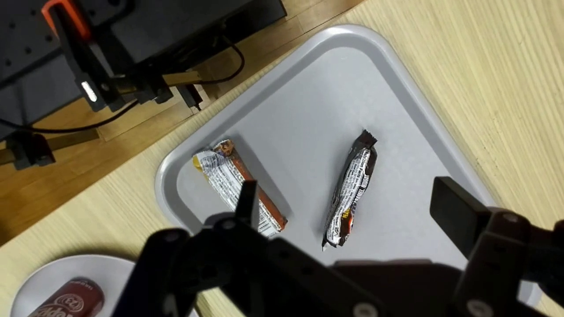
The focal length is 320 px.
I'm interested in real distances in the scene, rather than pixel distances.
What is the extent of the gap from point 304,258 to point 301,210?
0.295 meters

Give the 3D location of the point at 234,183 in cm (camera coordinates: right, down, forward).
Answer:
(-5.4, 3.0, 34.3)

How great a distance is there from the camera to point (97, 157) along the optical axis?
114.6 centimetres

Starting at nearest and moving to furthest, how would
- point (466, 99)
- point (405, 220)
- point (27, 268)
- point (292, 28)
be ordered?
point (466, 99)
point (405, 220)
point (27, 268)
point (292, 28)

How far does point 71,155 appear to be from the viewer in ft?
3.760

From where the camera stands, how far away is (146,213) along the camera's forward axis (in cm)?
39.1

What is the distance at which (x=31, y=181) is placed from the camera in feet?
3.867

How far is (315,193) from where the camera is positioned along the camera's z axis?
1.223 ft

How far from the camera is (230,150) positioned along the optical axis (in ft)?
1.129

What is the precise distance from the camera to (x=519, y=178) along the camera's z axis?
1.184 feet

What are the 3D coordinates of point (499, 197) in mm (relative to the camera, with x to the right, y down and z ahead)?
(245, 49, 367)

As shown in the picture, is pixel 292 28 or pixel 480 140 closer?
pixel 480 140

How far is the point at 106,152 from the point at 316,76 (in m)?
1.046

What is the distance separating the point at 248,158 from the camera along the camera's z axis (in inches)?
14.38

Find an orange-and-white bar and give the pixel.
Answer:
(229, 176)

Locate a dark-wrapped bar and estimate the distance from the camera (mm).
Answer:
(350, 189), 344 mm

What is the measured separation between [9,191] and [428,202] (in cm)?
144.6

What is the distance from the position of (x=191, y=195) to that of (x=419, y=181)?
264mm

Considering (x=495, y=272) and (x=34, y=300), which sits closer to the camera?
(x=495, y=272)
